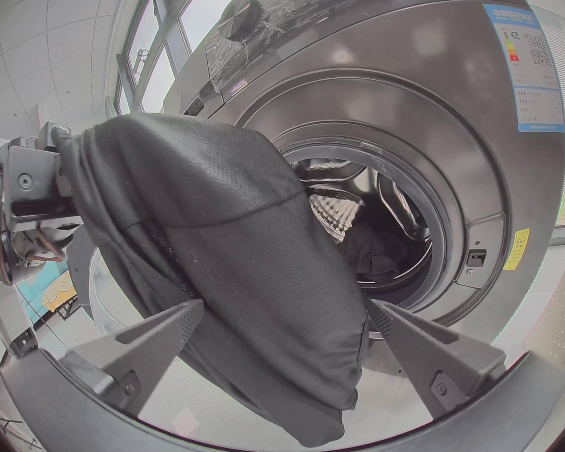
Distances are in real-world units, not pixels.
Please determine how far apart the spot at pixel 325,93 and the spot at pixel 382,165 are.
0.092 meters

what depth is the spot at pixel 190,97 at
0.232 meters

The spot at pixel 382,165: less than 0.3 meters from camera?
Yes

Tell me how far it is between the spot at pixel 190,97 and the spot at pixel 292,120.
0.196 meters

